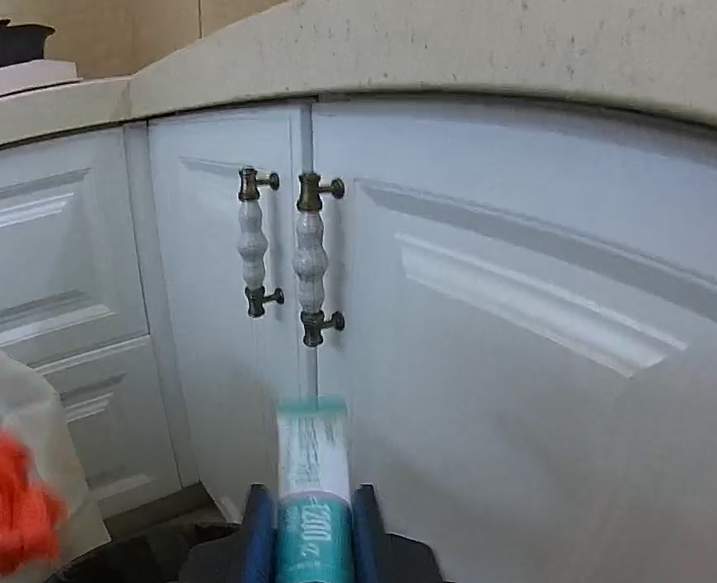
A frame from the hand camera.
Find the real distance, not the image one, between the surface at (605,240) and the surface at (124,286).
Options: 64.7 centimeters | 34.5 centimeters
64.7 centimeters
What's the distance to the surface at (672,413) from the camera position?
Options: 17.2 centimeters | 150.6 centimeters | 35.4 centimeters | 73.1 centimeters
17.2 centimeters
Of the surface at (622,375) and the surface at (156,171), which lies nearer to the camera?
Options: the surface at (156,171) | the surface at (622,375)
the surface at (622,375)
How far off is the surface at (9,12) from whoever took this picture?
Options: 51.7 centimeters | 130.6 centimeters | 82.2 centimeters
82.2 centimeters
Guess how far the surface at (85,362) is from the lens.
Options: 36.2 centimeters | 217.9 centimeters | 65.9 centimeters | 119.8 centimeters
65.9 centimeters
